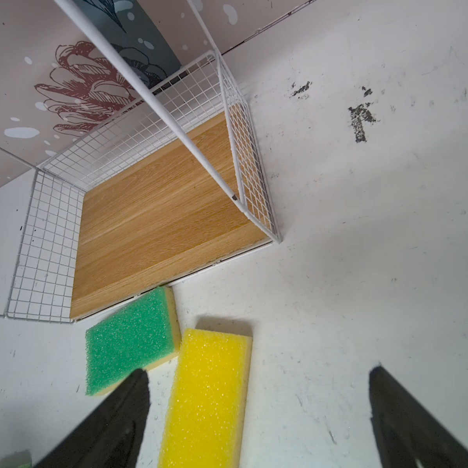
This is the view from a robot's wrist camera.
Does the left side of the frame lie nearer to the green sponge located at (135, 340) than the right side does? yes
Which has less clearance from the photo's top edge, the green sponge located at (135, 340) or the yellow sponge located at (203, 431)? the green sponge
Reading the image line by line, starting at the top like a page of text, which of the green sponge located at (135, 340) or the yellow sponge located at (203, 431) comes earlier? the green sponge
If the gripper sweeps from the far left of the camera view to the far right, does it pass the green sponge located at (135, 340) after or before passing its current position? before
